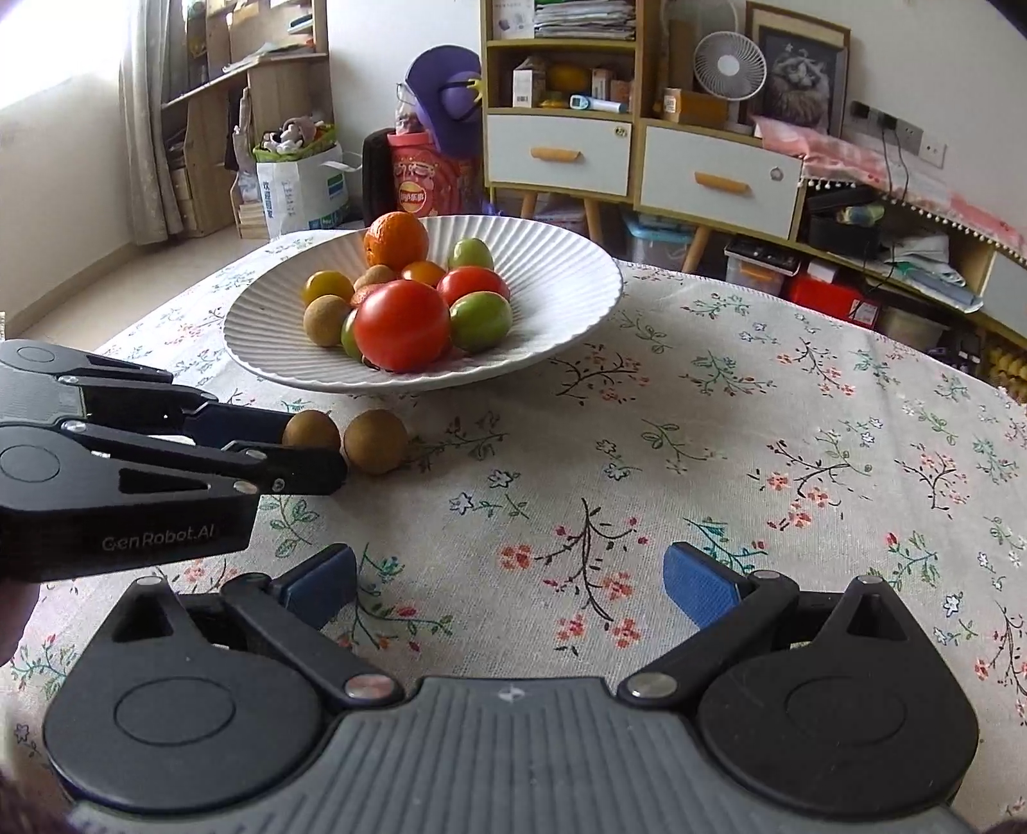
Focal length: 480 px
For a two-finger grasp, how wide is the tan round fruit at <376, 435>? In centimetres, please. 2.5 centimetres
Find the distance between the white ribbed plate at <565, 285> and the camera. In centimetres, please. 24.9 centimetres
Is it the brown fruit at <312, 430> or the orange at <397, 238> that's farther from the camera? The orange
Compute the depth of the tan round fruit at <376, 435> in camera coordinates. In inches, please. 6.9 inches
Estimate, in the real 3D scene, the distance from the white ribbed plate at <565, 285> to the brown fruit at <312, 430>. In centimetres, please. 15.2 centimetres
